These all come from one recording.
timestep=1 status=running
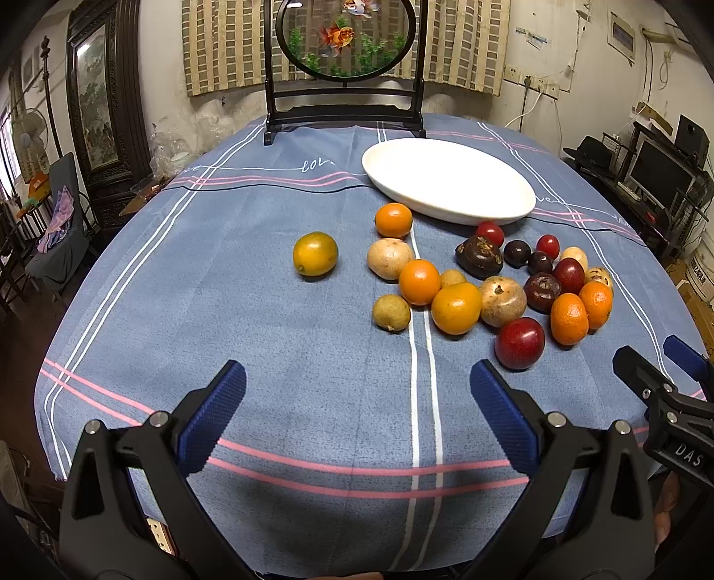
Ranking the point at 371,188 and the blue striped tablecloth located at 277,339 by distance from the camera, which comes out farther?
The point at 371,188
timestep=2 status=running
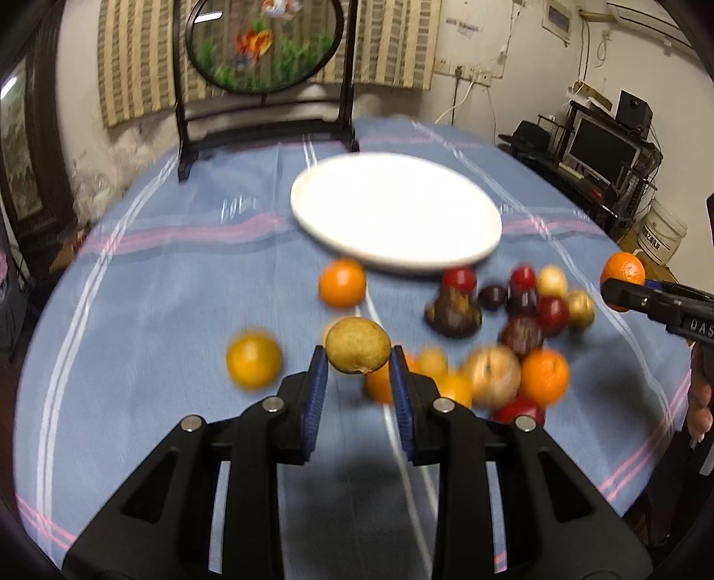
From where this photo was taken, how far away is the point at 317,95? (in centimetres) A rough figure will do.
95 cm
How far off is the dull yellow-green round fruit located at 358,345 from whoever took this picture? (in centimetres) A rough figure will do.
11 cm
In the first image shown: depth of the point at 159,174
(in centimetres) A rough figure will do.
101 cm
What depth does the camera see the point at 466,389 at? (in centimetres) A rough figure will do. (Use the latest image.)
15 cm
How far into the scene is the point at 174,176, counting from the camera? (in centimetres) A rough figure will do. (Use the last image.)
41 cm
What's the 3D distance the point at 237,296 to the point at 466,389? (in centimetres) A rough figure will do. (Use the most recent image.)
20 cm
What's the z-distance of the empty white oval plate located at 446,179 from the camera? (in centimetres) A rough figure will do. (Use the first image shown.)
38 cm
